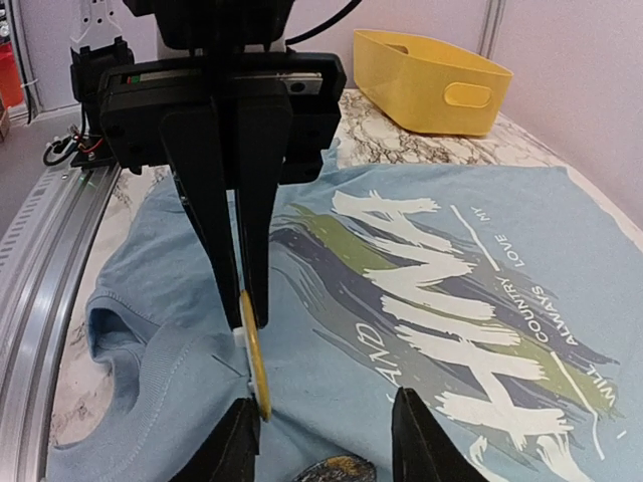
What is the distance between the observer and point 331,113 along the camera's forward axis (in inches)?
5.65

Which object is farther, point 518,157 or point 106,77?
point 518,157

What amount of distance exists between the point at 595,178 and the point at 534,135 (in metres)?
0.18

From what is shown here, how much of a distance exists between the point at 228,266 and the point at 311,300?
13.6 cm

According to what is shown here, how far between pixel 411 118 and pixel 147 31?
1.691 ft

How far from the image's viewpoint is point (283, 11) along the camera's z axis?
0.08 m

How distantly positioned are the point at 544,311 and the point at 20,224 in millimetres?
530

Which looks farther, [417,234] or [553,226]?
[553,226]

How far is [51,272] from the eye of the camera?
0.811 feet

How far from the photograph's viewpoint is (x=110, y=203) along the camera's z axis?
323 millimetres

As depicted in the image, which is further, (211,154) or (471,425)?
(471,425)

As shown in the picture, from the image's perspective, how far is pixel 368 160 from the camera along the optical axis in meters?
0.42

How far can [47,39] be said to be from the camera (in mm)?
462

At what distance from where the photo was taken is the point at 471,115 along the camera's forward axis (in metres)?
0.47

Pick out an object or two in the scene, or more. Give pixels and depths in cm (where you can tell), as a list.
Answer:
- yellow bin [432,81]: 42.2 cm
- thin yellow round brooch [253,355]

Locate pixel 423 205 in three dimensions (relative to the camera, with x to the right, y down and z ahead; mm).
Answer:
(113, -34, 342)

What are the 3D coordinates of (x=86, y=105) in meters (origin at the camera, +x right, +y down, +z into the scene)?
(-0.311, -0.183, 0.382)

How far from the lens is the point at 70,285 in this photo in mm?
239
